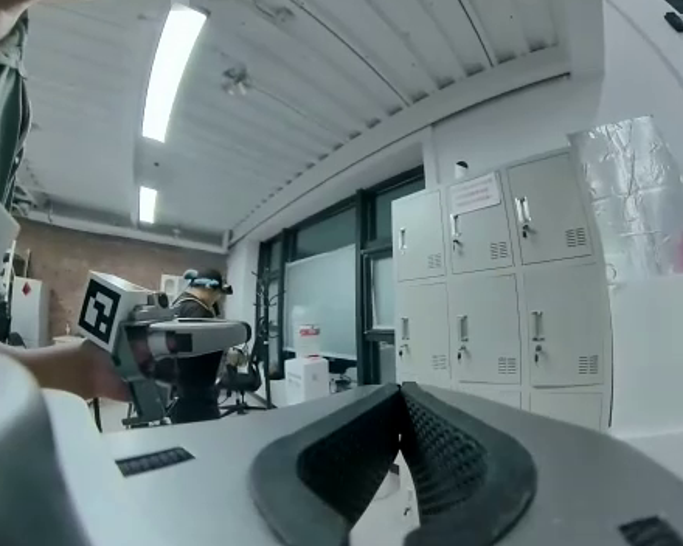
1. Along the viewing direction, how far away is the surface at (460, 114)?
About 1.4 m
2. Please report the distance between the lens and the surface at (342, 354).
About 2.5 m
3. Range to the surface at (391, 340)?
About 2.0 m
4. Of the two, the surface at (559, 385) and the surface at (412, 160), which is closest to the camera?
The surface at (559, 385)
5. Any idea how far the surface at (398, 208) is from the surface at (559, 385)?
About 1.1 m
